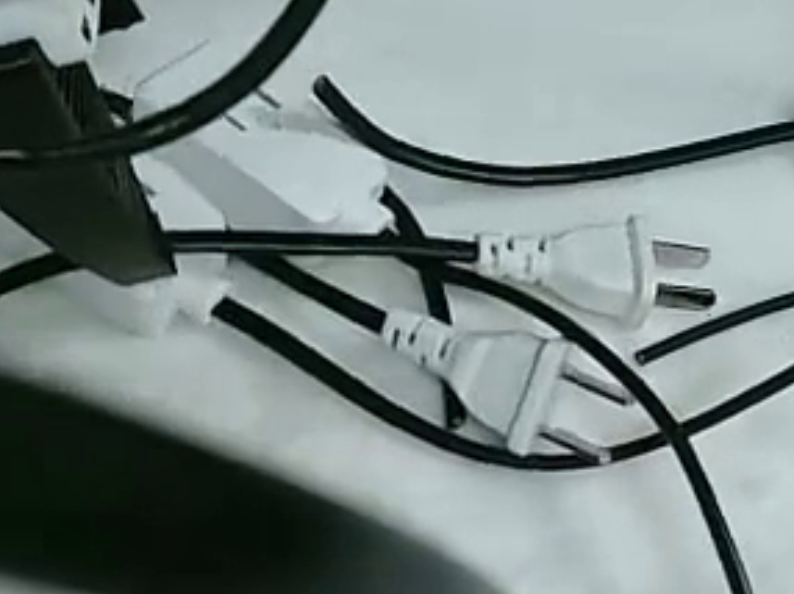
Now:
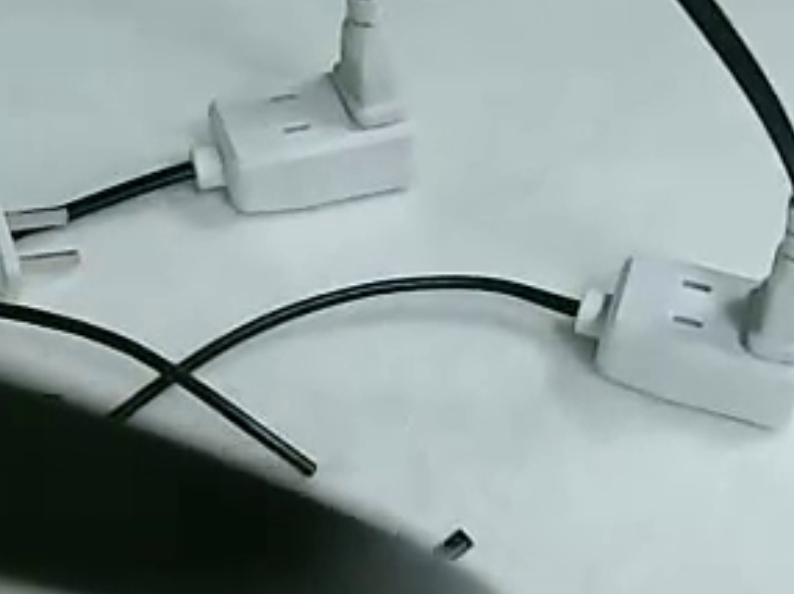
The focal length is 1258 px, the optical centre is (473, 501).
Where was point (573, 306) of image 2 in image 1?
out of view
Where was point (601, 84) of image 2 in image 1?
out of view
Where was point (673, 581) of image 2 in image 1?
out of view
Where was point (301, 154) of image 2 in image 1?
out of view
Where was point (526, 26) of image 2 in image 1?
out of view
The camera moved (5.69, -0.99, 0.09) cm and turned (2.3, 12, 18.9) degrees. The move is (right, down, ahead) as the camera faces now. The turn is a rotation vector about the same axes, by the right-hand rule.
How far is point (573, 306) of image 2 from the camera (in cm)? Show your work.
Same point in image 1: out of view, so can't triangulate
Depth ~ 30.6 cm
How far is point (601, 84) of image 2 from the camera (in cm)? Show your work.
Same point in image 1: out of view, so can't triangulate
Depth ~ 36.4 cm
